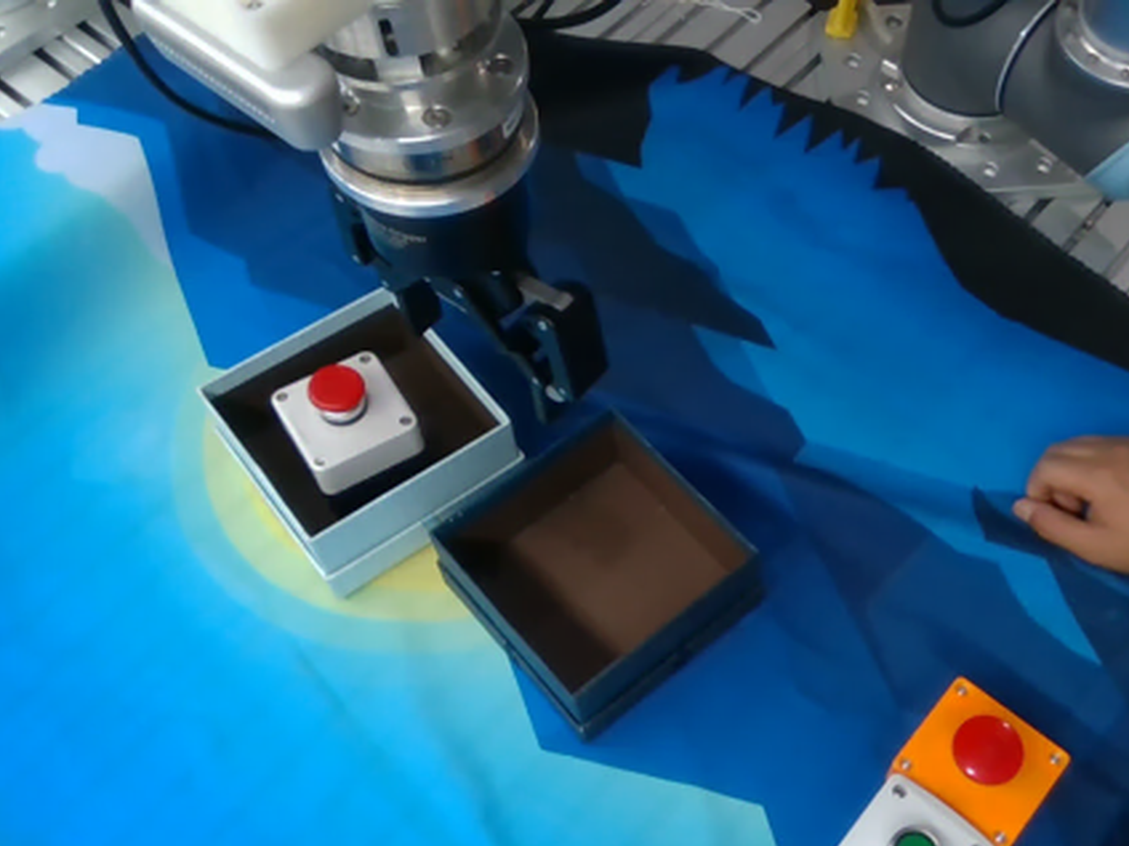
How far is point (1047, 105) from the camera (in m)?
0.893
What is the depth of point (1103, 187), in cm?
90.0
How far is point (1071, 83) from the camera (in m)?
0.856
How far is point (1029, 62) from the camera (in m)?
0.893
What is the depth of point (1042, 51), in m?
0.886
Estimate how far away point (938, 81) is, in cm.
97.2
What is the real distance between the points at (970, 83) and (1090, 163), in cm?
12.1
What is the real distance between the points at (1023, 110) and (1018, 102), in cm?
0.7
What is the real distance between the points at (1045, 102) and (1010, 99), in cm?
3.3
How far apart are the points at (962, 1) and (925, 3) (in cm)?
4.3
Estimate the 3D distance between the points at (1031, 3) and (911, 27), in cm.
11.2
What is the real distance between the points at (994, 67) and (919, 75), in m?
0.084
